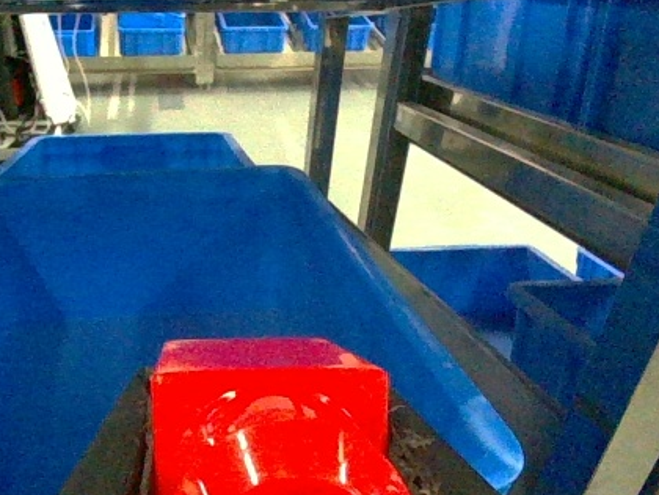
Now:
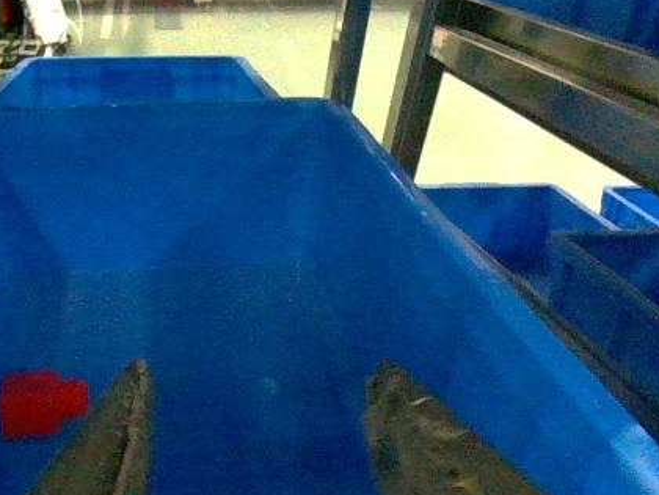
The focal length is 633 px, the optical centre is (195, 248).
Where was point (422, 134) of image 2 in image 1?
[395, 199]
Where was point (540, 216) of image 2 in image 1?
[519, 275]
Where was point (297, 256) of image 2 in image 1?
[270, 304]
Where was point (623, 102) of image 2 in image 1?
[545, 166]
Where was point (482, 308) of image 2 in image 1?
[388, 324]
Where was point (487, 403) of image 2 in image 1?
hidden
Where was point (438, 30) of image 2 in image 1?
[401, 107]
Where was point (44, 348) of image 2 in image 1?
[44, 383]
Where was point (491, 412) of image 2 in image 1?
hidden
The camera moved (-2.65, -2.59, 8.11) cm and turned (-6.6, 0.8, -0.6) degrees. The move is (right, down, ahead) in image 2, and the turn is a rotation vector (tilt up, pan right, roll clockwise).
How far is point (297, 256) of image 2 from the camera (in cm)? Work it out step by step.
Match in image 1: (270, 304)
Lens distortion: small
With the camera's turn undone = (270, 304) rotated by (6.6, -0.8, 0.6) degrees = (261, 232)
Shift in x = 261 - 297 = -36 px
Pixels from centre = 261 - 195 = 66 px
Depth = (focal length × move right - pixels from centre × move ahead) / shift = (633 × (-2.65) - 66 × 8.11) / (-36) = (-1677.45 - 535.26) / (-36) = -2212.71 / (-36) = 61.5 cm
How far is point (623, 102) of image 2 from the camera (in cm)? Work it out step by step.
Match in image 1: (545, 166)
Lens distortion: small
With the camera's turn undone = (545, 166) rotated by (6.6, -0.8, 0.6) degrees = (542, 95)
Shift in x = 542 - 623 = -81 px
Pixels from centre = 542 - 195 = 347 px
Depth = (focal length × move right - pixels from centre × move ahead) / shift = (633 × (-2.65) - 347 × 8.11) / (-81) = (-1677.45 - 2814.17) / (-81) = -4491.62 / (-81) = 55.5 cm
